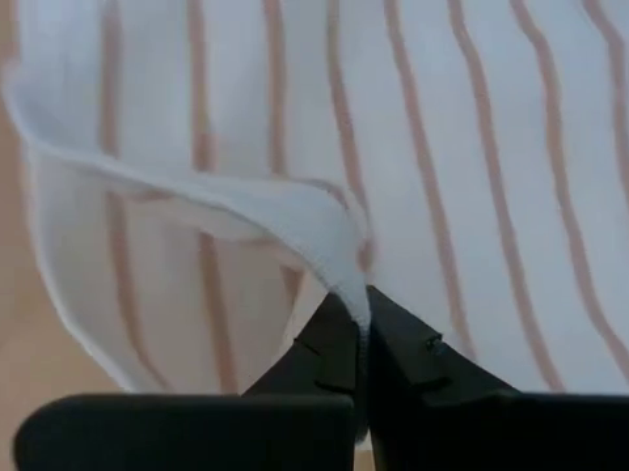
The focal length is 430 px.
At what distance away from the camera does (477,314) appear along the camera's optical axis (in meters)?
0.174

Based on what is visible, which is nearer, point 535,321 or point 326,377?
point 326,377

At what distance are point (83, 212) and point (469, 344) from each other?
0.526 feet

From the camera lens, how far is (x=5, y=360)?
152 millimetres

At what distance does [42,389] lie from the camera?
0.499 feet

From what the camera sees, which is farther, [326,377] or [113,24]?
[113,24]

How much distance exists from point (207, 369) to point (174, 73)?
0.118 m

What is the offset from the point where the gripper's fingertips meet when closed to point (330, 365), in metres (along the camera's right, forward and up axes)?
(-0.008, -0.043, 0.000)

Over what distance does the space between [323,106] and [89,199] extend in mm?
100

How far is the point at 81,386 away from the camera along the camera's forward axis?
0.505 ft

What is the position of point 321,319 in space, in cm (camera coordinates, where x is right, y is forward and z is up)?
(0.1, 8.5, -1.7)

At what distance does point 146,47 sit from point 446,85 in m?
0.129

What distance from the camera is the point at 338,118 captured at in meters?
0.181

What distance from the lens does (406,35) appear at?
19.2cm

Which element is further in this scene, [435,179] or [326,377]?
[435,179]

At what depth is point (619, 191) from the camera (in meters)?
0.196

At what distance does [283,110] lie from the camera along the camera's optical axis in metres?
0.178

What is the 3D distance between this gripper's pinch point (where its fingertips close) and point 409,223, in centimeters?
7.7

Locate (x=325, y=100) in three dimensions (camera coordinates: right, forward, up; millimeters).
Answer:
(5, 182, 58)

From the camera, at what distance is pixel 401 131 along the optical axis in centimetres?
18.4

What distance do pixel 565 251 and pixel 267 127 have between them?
0.464ft

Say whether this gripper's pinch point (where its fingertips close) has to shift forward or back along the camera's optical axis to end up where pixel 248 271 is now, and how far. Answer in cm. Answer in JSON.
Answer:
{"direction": "forward", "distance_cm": 5.3}

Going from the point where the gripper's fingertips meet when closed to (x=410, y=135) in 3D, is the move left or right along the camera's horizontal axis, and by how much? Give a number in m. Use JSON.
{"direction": "right", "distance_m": 0.031}

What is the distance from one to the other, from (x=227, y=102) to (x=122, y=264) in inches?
3.02

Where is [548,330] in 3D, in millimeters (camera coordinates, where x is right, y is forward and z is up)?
(100, 179, -40)
